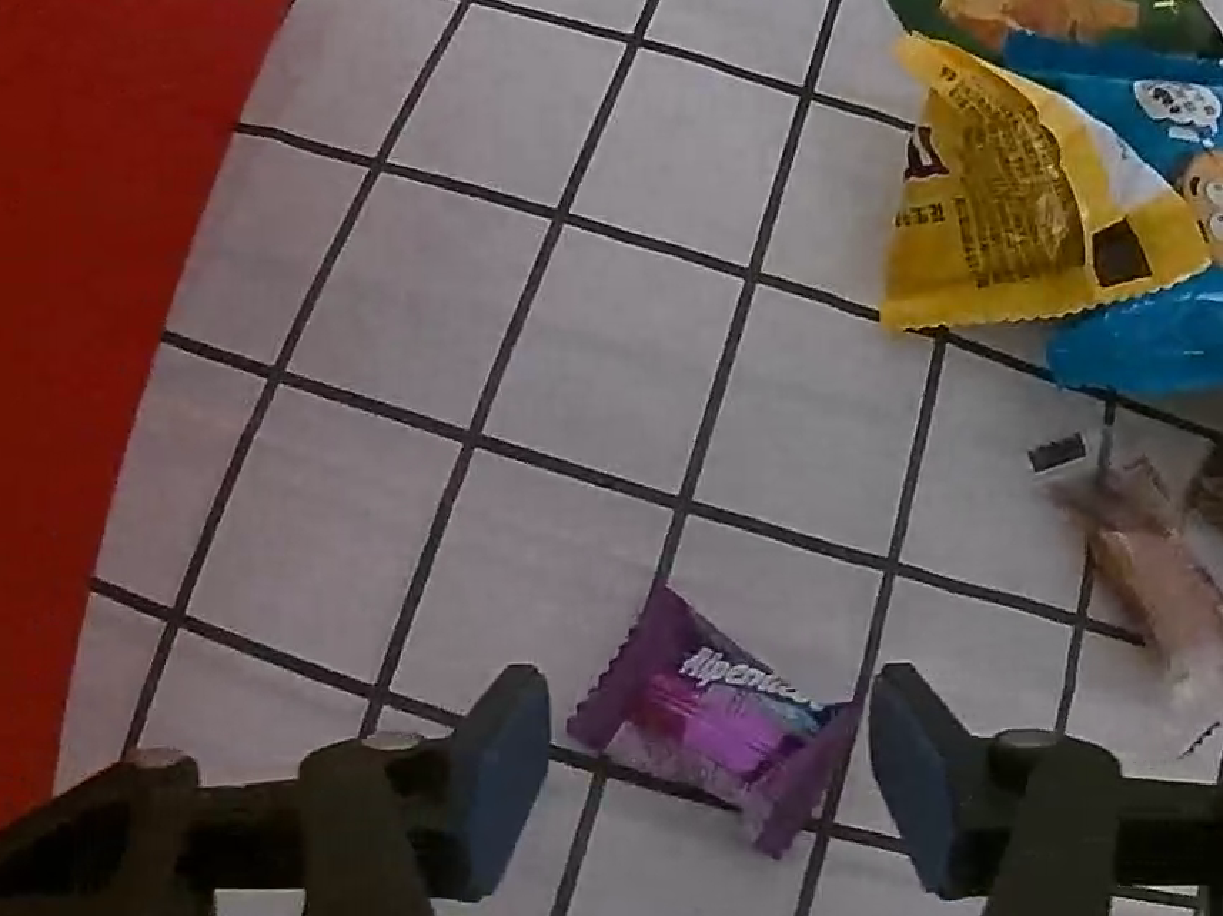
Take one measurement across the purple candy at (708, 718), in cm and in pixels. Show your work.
Actual size ≈ 4.0 cm
Endpoints: (611, 659), (825, 790)
Size in the image = √((825 − 611)² + (790 − 659)²) = 251 px
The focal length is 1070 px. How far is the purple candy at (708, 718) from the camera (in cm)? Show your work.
Distance = focal length × actual size ÷ size in the image = 1070 × 4.0 ÷ 251 = 17.1 cm
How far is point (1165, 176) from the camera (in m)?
0.18
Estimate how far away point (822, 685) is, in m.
0.17
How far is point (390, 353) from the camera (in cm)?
18.2
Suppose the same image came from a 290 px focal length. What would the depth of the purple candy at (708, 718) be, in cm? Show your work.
Distance = focal length × actual size ÷ size in the image = 290 × 4.0 ÷ 251 = 4.6 cm
